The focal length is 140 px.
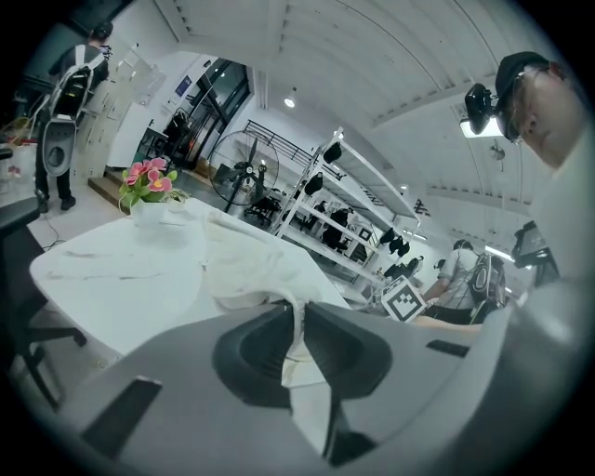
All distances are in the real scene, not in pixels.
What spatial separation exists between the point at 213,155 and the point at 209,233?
1.157 metres

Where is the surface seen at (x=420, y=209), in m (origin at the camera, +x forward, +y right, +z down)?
(4.270, 4.708, -0.962)

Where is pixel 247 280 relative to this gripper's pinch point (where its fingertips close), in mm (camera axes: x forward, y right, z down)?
(187, -118, 49)

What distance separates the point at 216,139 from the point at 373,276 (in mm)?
7241

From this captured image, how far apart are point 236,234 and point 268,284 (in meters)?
0.265

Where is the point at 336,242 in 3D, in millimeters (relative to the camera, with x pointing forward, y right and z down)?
(3156, 905, 168)

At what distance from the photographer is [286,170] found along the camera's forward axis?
6.904 meters

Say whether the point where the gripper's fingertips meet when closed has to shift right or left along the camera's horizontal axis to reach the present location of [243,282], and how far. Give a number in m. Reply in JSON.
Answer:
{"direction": "left", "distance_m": 0.123}

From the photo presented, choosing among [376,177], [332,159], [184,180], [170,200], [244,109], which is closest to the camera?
[170,200]

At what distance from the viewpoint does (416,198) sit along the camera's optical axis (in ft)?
7.734

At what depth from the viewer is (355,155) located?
144.1 centimetres

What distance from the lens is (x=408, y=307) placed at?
0.196 m

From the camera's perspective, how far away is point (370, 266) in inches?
99.98

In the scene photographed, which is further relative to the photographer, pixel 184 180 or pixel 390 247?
pixel 184 180

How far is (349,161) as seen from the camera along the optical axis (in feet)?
5.552

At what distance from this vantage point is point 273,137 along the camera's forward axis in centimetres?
632.7

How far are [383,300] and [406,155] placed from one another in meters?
3.082

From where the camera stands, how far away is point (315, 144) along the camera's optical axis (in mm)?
6613

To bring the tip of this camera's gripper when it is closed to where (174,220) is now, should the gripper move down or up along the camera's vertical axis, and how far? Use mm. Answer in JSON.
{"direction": "up", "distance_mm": 95}

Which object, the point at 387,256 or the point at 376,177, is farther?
the point at 387,256

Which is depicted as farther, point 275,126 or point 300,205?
point 275,126

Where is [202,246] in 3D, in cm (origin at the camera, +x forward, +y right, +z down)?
(31.8, -24.1, 3.1)

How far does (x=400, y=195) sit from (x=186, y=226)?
7.598ft

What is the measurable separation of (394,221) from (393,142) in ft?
4.876

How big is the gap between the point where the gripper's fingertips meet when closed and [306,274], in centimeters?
43.0

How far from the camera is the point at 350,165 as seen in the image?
177.7 cm

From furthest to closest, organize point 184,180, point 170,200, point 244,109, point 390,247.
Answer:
point 244,109 > point 184,180 > point 390,247 > point 170,200
